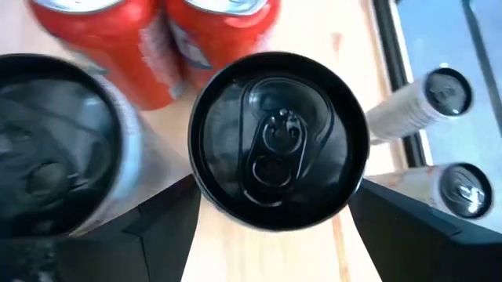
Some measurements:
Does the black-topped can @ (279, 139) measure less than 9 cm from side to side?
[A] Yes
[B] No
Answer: A
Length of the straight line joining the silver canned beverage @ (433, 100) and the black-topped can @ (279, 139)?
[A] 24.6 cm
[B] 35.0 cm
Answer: A
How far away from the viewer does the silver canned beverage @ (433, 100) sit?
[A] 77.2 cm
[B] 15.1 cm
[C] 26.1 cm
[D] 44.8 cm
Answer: C
